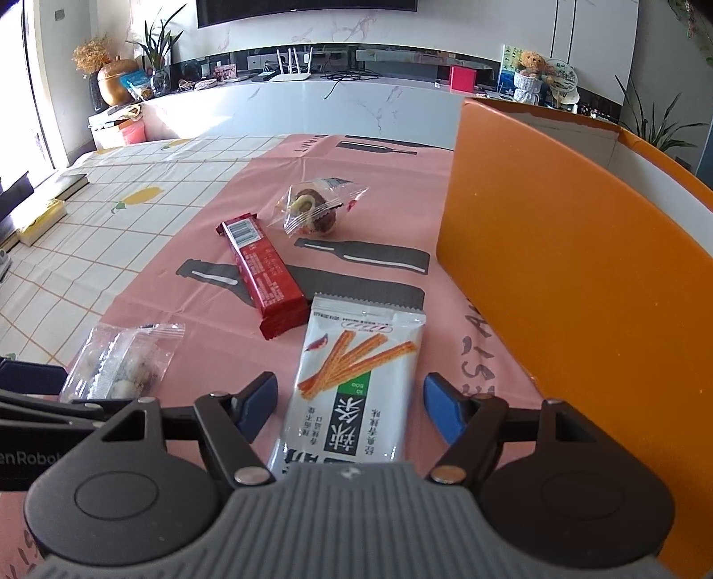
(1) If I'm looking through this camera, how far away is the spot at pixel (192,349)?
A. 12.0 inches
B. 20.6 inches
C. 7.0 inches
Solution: C. 7.0 inches
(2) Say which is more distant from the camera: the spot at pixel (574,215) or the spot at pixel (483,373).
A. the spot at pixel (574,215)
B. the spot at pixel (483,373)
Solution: B. the spot at pixel (483,373)
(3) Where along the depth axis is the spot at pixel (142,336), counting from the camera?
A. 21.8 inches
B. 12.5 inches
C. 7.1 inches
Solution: C. 7.1 inches
